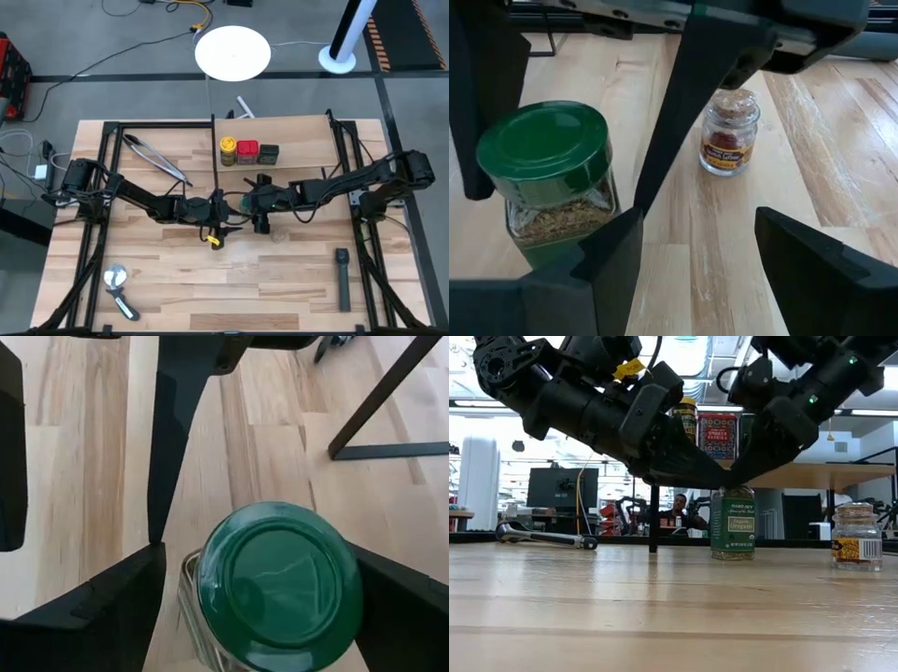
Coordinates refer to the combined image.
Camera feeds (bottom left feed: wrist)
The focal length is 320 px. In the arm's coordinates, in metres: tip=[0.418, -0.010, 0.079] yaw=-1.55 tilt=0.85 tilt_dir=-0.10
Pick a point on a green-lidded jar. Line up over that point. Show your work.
Green-lidded jar: at (276, 580)
Spot straight below the gripper: (251, 554)
Offset right in the image ≈ 0.001 m
Offset up in the image ≈ -0.015 m
Image right, in the arm's axes = (cos(yaw), sin(yaw)) = (cos(-1.55), sin(-1.55)) = (0.021, -1.000)
Image up, in the arm's axes = (-sin(yaw), cos(yaw)) = (1.000, 0.021)
Move = offset right * image right + offset up * image up = 0.001 * (0.021, -1.000) + (-0.015) * (1.000, 0.021) = (-0.015, -0.001) m
New position = tip + move = (0.418, -0.010) + (-0.015, -0.001) = (0.403, -0.011) m
Distance to move = sqrt((-0.015)^2 + (-0.001)^2) = 0.015 m
Lined up before the move (within 0.02 m)? 0.015 < 0.02, so yes
